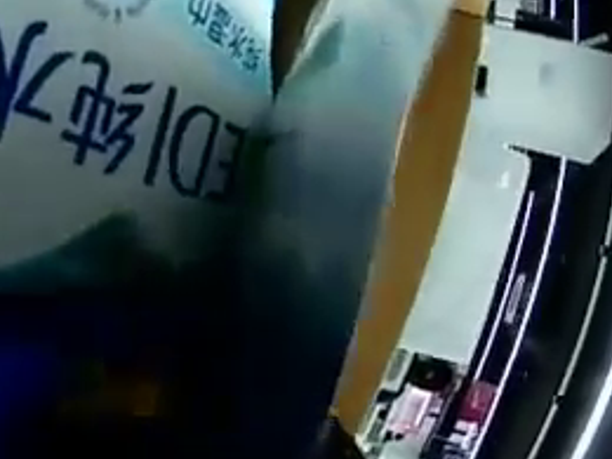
the point at (177, 74) observed depth = 8.0 cm
the point at (50, 50) z-depth = 5.3 cm
which nearer the point at (203, 137) vs the point at (481, 173) = the point at (203, 137)
depth to the point at (182, 55) = 7.9 cm
